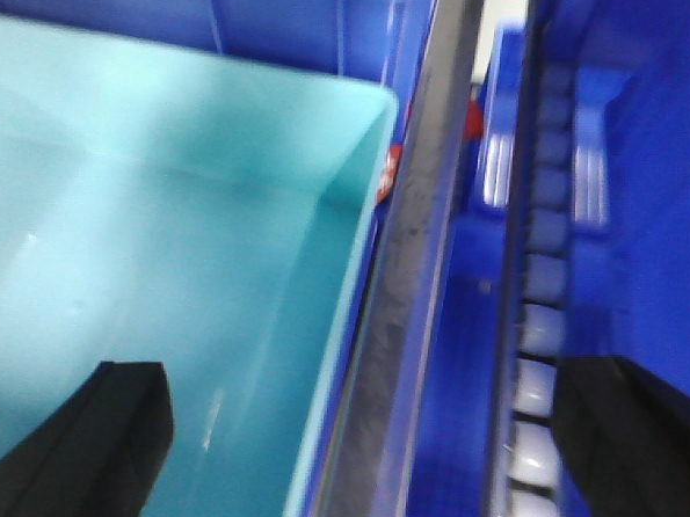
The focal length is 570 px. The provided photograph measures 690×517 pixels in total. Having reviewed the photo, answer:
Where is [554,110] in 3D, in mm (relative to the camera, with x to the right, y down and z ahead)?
(154, -109, 419)

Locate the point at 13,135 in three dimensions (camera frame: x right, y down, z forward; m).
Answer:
(-0.214, -0.080, 0.375)

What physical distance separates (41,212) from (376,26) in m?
0.237

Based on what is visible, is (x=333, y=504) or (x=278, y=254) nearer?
(x=333, y=504)

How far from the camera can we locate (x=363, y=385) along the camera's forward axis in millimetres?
282

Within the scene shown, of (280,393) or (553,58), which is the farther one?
(553,58)

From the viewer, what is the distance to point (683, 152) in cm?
31.2

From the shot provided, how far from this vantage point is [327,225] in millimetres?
363

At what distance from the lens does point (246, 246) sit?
35.1 centimetres

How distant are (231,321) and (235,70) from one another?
0.451 feet

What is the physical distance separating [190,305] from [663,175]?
0.914ft

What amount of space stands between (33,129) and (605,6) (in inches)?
15.29

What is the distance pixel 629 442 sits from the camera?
0.296 feet

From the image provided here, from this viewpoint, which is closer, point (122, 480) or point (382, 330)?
point (122, 480)

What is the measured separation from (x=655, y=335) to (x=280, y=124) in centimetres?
23.2

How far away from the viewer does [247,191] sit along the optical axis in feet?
1.181

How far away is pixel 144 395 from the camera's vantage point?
10.1cm

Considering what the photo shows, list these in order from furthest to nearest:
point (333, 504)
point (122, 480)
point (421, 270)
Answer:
point (421, 270)
point (333, 504)
point (122, 480)

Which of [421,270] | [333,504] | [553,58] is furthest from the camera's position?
[553,58]

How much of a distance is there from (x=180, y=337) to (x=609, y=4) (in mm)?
355

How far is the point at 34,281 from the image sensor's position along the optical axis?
341mm

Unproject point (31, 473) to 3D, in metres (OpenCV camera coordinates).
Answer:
(-0.043, 0.029, 0.081)

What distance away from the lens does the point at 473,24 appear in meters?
0.387
